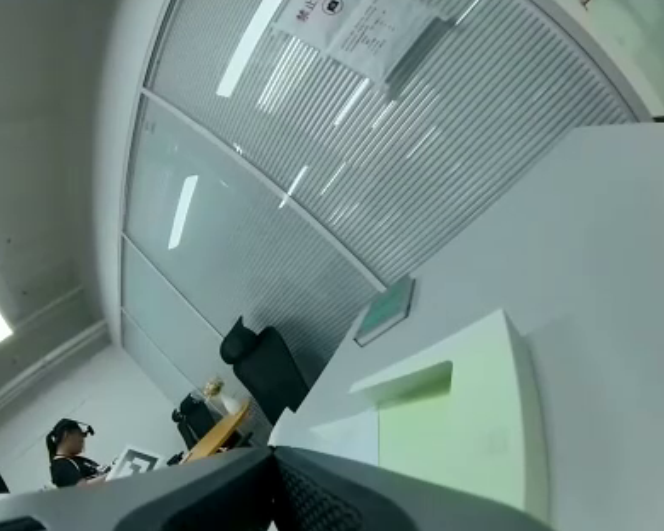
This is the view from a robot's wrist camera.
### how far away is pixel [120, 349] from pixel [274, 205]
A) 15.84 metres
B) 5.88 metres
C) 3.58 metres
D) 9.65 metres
C

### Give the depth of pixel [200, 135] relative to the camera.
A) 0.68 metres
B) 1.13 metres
B

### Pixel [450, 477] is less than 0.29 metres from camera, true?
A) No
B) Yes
B

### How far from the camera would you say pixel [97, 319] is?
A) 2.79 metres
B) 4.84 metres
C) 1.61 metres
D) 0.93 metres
A

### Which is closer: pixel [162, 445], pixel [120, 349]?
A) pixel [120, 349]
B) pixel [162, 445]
B

